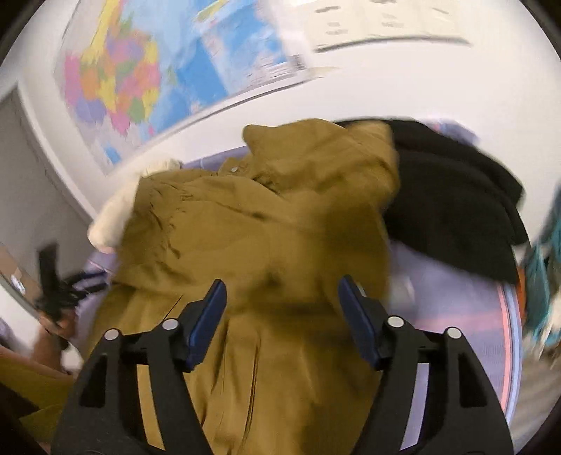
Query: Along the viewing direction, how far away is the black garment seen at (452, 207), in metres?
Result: 0.158 metres.
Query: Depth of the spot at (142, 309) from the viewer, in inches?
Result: 9.4 inches.
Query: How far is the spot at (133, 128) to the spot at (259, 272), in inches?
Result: 23.7 inches.
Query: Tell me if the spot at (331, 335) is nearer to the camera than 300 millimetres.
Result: Yes.
